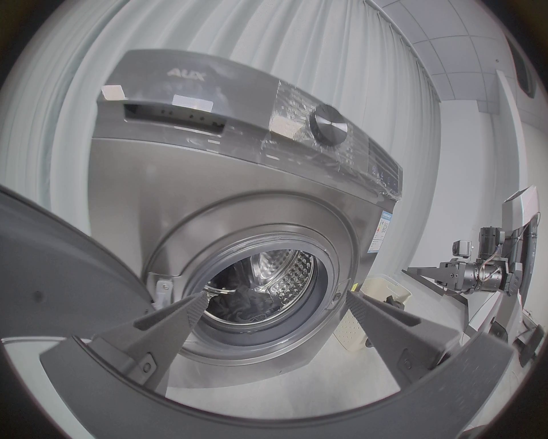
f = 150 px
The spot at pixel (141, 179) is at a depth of 126 mm.
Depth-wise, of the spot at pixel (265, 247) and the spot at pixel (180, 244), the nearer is the spot at pixel (180, 244).
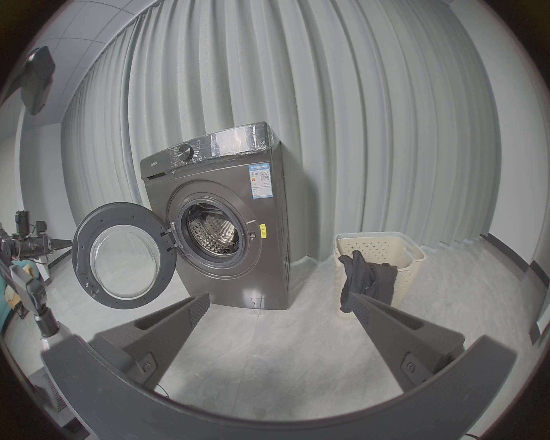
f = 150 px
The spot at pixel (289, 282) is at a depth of 902 mm.
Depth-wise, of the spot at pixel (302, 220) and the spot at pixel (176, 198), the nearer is the spot at pixel (176, 198).
